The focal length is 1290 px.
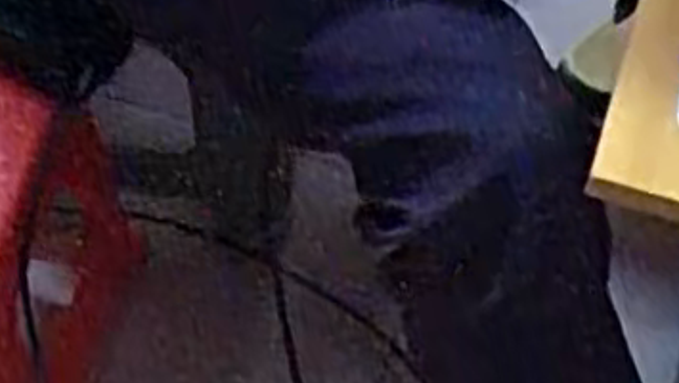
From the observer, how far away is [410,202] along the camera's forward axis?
917 mm

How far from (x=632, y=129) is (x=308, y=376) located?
1.628 feet

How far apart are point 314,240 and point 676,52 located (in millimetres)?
407

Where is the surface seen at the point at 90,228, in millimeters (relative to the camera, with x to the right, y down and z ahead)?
(-204, 30, 1048)

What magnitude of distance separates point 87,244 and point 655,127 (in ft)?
1.893

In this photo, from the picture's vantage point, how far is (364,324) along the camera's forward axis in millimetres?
1001

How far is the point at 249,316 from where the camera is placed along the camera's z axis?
3.407 ft

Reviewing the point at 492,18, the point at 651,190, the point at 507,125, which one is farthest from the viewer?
the point at 507,125

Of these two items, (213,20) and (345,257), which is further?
(345,257)

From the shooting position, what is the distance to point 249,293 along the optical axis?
1.033m

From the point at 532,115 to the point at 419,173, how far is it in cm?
13.2

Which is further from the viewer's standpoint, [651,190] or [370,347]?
[370,347]

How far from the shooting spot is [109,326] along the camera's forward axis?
1.075 m

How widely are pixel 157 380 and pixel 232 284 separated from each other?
11.6 cm

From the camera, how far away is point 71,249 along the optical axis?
3.474 feet

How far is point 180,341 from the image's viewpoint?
106.4cm

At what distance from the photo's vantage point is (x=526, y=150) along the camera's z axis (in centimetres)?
81.2

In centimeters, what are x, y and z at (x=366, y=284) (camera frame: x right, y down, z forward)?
(2.1, 7.1, 98.8)

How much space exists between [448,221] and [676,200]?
344 mm

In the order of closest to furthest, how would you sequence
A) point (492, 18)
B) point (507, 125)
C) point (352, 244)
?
1. point (492, 18)
2. point (507, 125)
3. point (352, 244)

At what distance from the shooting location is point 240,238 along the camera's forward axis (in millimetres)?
1012

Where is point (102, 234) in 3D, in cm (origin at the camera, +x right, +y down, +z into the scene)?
(-19.4, 3.5, 104.7)

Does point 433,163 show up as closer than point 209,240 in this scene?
Yes
